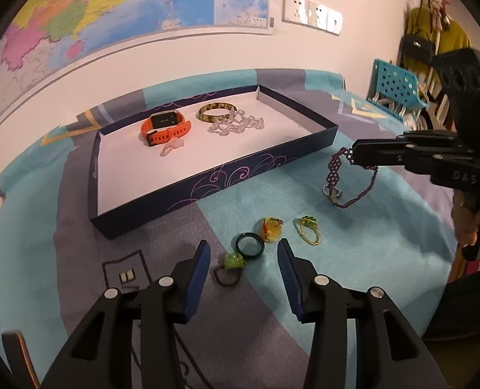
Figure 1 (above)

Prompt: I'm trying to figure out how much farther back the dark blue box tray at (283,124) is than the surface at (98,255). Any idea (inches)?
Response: Approximately 6 inches.

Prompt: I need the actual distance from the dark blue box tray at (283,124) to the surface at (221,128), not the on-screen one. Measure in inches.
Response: Approximately 4 inches.

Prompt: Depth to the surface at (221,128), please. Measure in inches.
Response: Approximately 10 inches.

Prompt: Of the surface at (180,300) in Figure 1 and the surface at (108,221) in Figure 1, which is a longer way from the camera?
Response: The surface at (108,221) in Figure 1.

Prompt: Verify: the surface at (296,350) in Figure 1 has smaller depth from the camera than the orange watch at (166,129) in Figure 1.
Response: Yes.

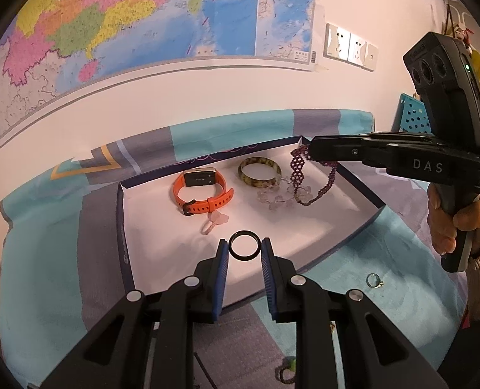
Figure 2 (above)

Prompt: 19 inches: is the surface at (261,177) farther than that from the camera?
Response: No.

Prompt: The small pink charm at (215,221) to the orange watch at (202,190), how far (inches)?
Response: Approximately 2 inches.

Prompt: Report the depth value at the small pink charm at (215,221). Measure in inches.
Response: Approximately 8 inches.

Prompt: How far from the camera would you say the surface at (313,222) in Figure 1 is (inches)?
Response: Approximately 6 inches.

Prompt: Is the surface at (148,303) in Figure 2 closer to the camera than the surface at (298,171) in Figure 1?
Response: Yes.

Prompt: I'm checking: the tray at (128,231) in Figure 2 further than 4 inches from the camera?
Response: Yes.

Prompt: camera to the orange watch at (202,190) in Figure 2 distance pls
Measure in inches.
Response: Approximately 10 inches.

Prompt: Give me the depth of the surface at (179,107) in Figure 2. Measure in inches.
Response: Approximately 11 inches.

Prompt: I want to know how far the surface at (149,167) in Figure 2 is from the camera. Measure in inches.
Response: Approximately 12 inches.

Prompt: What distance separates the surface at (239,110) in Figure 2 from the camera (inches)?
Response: Approximately 13 inches.

